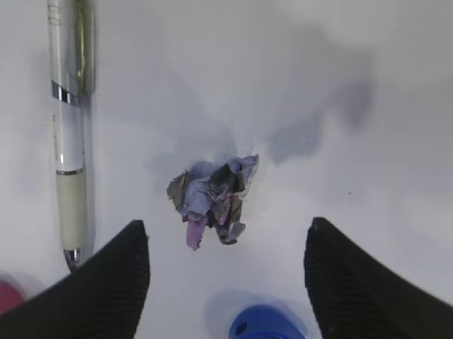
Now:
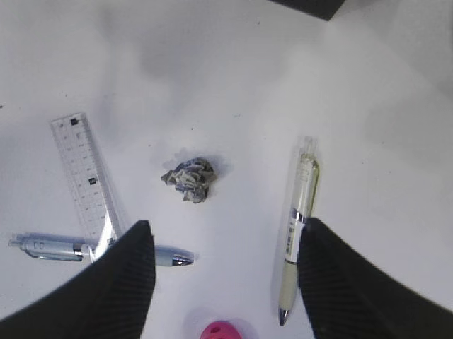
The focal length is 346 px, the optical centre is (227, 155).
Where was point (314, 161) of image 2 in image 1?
out of view
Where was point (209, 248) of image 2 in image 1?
out of view
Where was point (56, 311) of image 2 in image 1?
on the gripper
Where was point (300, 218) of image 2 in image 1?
[64, 97]
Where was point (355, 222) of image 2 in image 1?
[166, 95]
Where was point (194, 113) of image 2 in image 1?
out of view
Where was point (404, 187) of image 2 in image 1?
[235, 24]
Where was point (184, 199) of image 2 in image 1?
out of view
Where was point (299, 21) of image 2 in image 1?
out of view
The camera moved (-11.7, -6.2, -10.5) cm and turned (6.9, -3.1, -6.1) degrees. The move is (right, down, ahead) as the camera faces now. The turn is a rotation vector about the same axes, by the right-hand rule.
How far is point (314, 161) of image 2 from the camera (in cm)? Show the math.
In image 1: out of view, so can't triangulate
Estimated depth ≈ 26.3 cm
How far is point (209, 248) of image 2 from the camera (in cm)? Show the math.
In image 1: out of view, so can't triangulate
Estimated depth ≈ 28.1 cm
